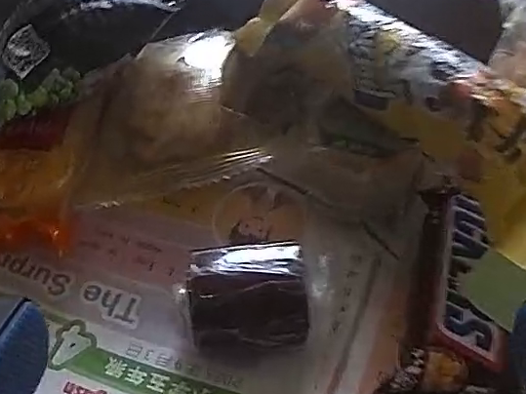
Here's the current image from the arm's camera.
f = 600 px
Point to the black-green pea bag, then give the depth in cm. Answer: <66, 45>, 17 cm
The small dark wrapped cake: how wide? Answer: Around 3 cm.
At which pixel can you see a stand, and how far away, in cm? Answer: I can't spot any stand.
